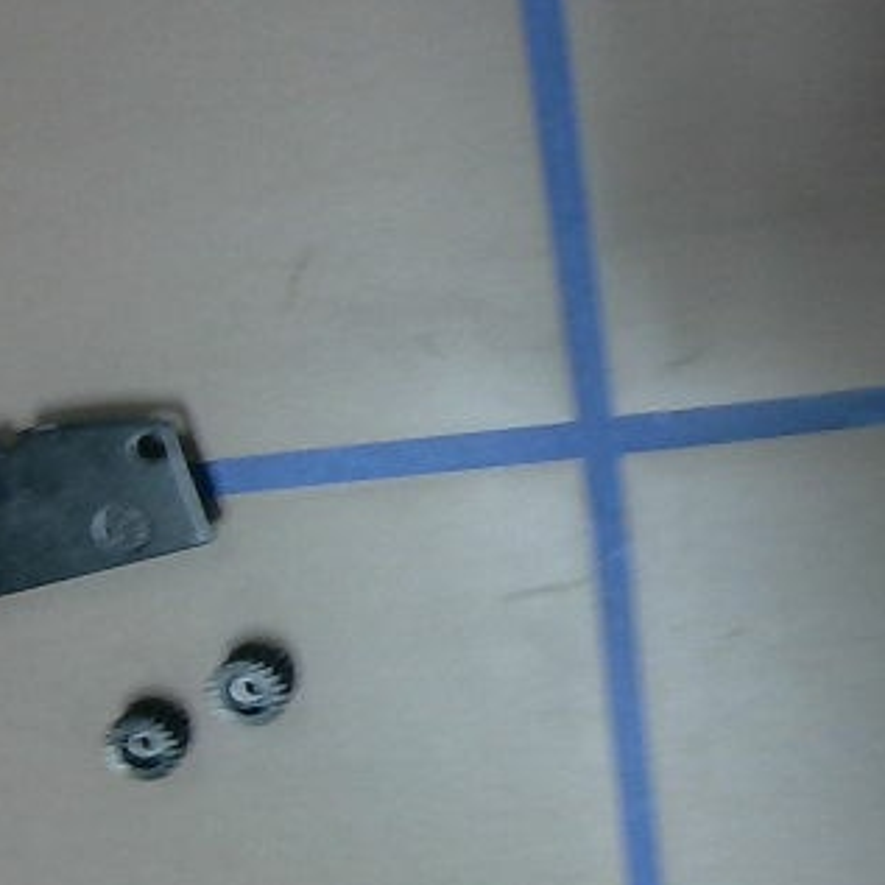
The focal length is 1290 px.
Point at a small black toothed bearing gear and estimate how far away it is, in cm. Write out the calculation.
Pixel: (146, 738)
Edges: (107, 738), (188, 738)
Apparent size = 188 - 107 = 81 px
Real size ~ 2.2 cm
Distance from the camera = focal length * real size / apparent size = 1290 * 2.2 / 81 = 35.0 cm
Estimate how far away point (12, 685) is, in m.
0.369
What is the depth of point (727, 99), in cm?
30.1
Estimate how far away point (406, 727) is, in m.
0.364
